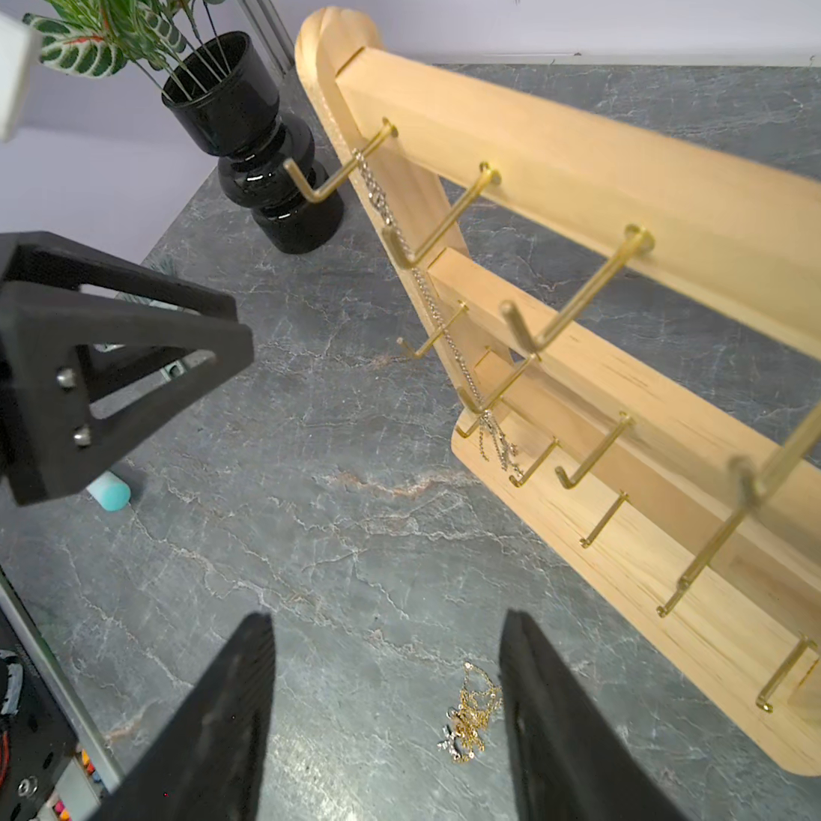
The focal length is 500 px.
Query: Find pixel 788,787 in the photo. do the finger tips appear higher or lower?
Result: The finger tips are higher in the photo.
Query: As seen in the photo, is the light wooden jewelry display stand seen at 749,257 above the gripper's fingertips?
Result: Yes.
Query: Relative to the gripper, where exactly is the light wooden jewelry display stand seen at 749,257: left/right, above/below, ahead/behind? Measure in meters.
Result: From the current fingertip position, the light wooden jewelry display stand seen at 749,257 is reached by moving 0.061 m to the right, 0.064 m up and 0.021 m forward.
